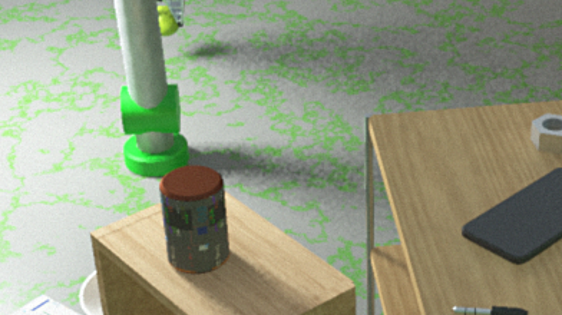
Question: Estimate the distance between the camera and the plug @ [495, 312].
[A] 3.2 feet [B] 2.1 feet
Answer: A

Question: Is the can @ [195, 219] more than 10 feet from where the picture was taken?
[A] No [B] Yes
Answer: A

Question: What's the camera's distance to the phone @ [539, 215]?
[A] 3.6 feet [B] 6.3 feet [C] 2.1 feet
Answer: A

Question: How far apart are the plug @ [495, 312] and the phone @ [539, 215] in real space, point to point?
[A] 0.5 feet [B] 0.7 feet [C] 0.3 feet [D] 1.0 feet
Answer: A

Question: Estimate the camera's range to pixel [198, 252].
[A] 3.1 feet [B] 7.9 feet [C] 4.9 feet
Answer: C

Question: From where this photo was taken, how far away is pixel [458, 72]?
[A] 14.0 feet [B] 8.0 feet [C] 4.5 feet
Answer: B

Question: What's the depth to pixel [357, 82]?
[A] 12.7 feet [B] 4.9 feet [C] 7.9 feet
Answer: C

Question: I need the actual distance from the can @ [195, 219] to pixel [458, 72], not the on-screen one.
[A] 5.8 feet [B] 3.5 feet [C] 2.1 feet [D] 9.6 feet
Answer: B

